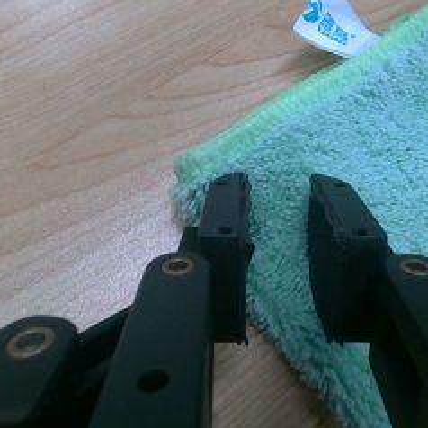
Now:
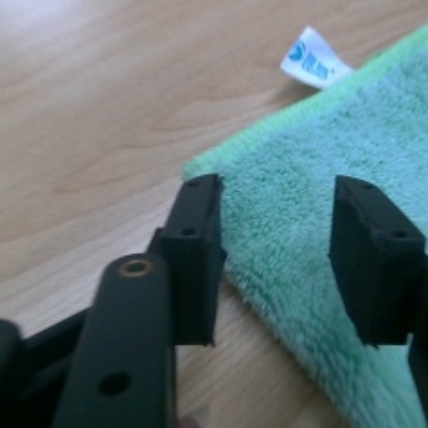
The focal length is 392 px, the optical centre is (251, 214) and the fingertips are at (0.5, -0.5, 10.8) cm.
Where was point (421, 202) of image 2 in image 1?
out of view
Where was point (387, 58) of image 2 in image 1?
[421, 20]
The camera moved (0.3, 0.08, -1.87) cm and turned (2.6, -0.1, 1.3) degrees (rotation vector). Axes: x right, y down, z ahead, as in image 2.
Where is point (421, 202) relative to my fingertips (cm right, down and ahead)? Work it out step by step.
In image 1: out of view, so can't triangulate
Estimated depth ≈ 13.2 cm
Right of the camera = (x − centre x) × depth / focal length = (421 − 251) × 13.2 / 392 = 5.7 cm
Down from the camera = (y − centre y) × depth / focal length = (202 − 214) × 13.2 / 392 = -0.4 cm
Offset = (right, down, depth) − fingertips = (5.7, -0.4, 13.2) − (0.5, -0.5, 10.8) = (5.2, 0.1, 2.4) cm
Is that point where the fingertips would close? no
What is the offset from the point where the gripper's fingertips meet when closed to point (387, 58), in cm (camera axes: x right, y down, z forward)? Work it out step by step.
In image 1: (421, 20)
Lens distortion: small
Corrected for the turn = (421, 20) rotated by (-2.6, 0.1, -1.3) degrees = (414, 38)
Disparity in x = 414 − 387 = 27 px
Pixels from centre = 414 − 251 = 163 px
Depth = (focal length × move right − pixels from centre × move ahead) / disparity = (392 × 0.3 − 163 × (-1.87)) / 27 = (117.6 − (-304.81)) / 27 = 422.41 / 27 = 15.6 cm
Right of the camera = (x − centre x) × depth / focal length = (387 − 251) × 15.6 / 392 = 5.4 cm
Down from the camera = (y − centre y) × depth / focal length = (58 − 214) × 15.6 / 392 = -6.2 cm
Offset = (right, down, depth) − fingertips = (5.4, -6.2, 15.6) − (0.5, -0.5, 10.8) = (4.9, -5.7, 4.8) cm
Is that point where the fingertips would close? no
